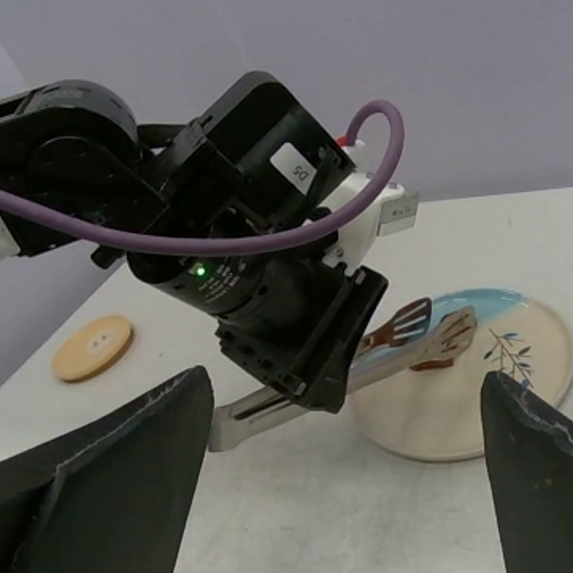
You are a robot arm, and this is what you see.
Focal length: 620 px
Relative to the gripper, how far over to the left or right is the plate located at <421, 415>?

4.9 cm right

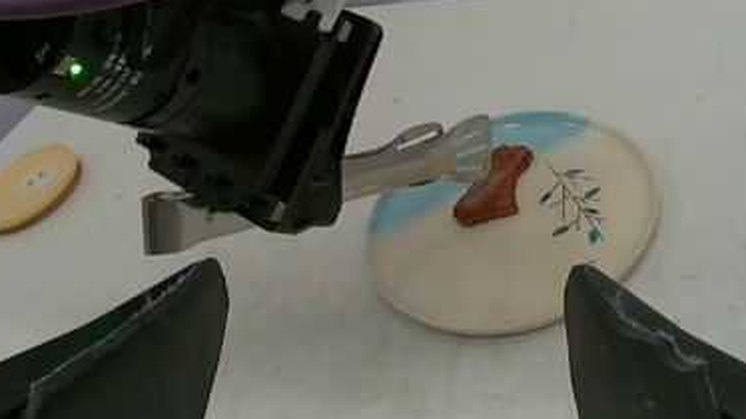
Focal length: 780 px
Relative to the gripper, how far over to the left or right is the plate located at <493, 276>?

5.0 cm right

